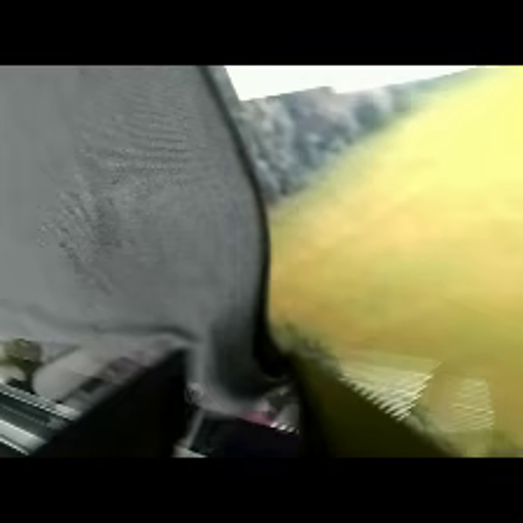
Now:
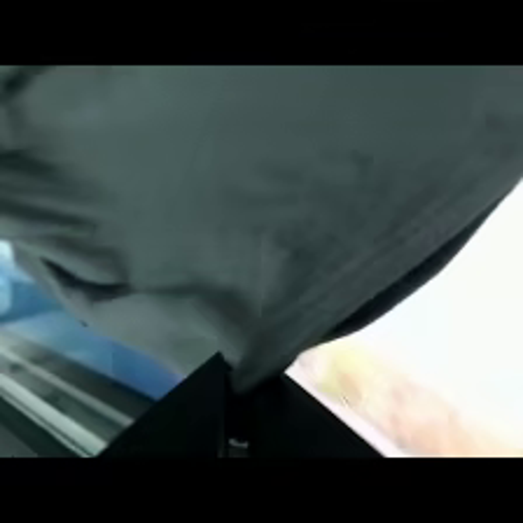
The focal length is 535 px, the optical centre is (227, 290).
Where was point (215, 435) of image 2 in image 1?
on the gripper
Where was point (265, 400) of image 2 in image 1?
on the gripper
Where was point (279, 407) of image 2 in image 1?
on the gripper
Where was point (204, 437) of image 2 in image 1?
on the gripper
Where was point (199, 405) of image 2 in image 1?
on the gripper
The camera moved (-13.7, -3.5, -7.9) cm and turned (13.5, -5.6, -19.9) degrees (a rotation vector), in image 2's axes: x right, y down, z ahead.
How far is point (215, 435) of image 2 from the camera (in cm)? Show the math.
Same point in image 1: it moves with the camera, so can't triangulate
Estimated depth ≈ 10.7 cm
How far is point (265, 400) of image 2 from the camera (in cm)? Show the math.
Same point in image 1: it moves with the camera, so can't triangulate
Estimated depth ≈ 12.4 cm
